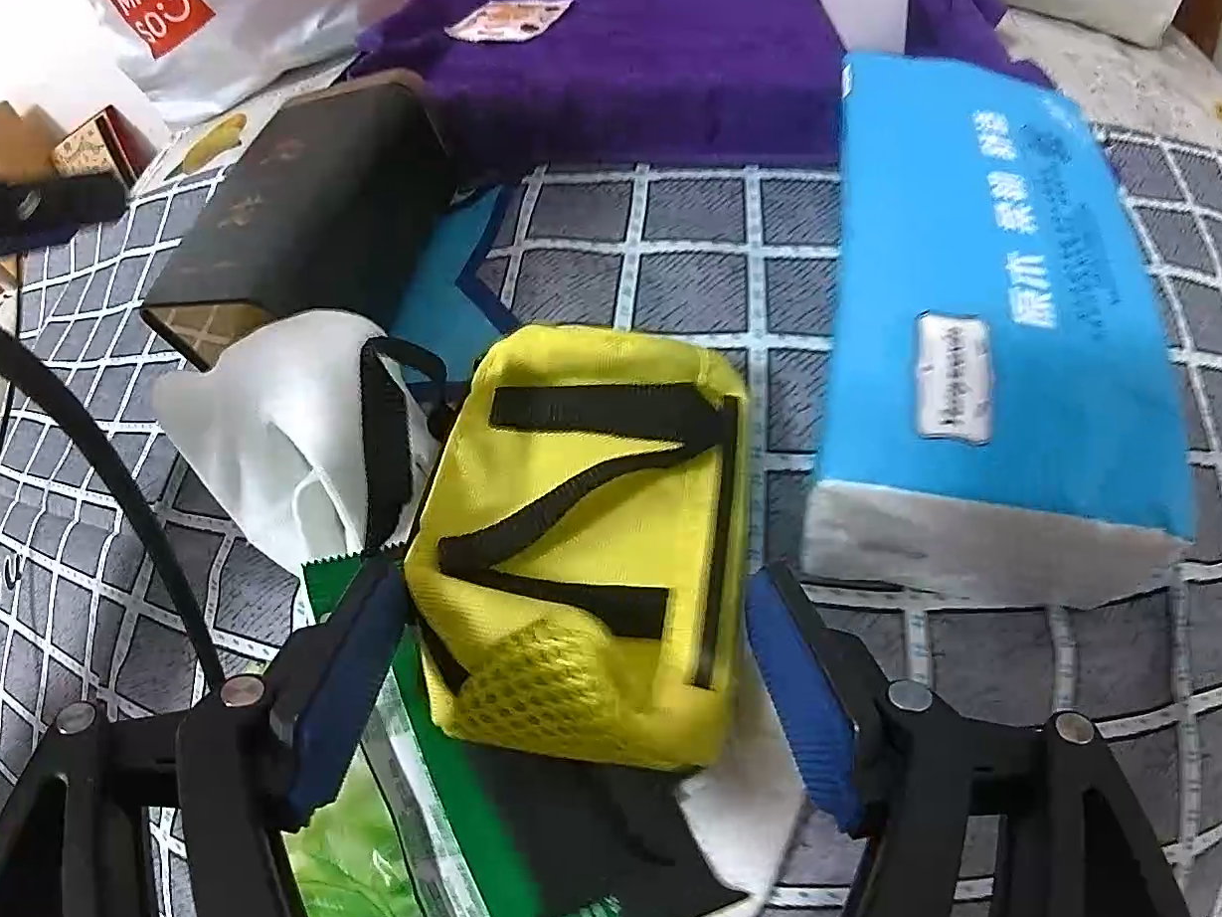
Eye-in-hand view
- Is the yellow pouch sitting left or right of the blue tissue pack in the photo?
(a) left
(b) right
- a
- Hey, can you tell me if the yellow pouch is wider than 28mm?
(a) No
(b) Yes
- b
